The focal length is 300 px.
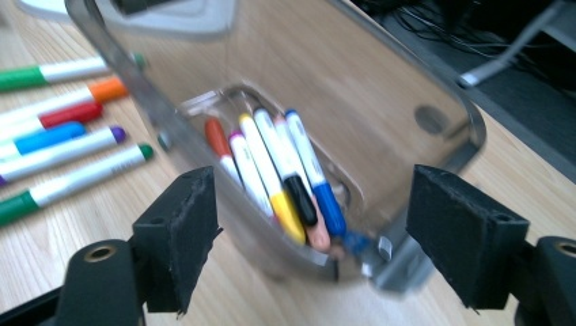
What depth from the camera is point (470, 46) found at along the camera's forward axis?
1.736 metres

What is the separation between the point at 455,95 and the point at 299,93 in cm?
14.9

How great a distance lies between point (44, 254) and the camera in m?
0.211

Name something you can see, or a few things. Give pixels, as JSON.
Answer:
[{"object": "clear box", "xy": [436, 102]}]

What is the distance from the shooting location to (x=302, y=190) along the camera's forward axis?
24.7 centimetres

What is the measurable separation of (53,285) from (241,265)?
129mm

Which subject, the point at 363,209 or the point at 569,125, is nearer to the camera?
the point at 363,209

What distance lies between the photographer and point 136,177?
254mm

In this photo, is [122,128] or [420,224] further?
[122,128]

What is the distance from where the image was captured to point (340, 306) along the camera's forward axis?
232 mm

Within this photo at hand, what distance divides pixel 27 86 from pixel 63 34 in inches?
3.30

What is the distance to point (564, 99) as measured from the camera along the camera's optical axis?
1667mm

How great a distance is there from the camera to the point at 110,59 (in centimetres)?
15.0

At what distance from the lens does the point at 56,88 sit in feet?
0.930

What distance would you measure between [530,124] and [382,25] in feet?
3.083

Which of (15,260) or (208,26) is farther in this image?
(208,26)

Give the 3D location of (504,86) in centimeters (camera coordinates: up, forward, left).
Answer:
(42.6, 162.4, -120.4)

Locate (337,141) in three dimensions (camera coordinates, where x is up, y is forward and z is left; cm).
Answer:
(2.1, 30.0, -5.1)
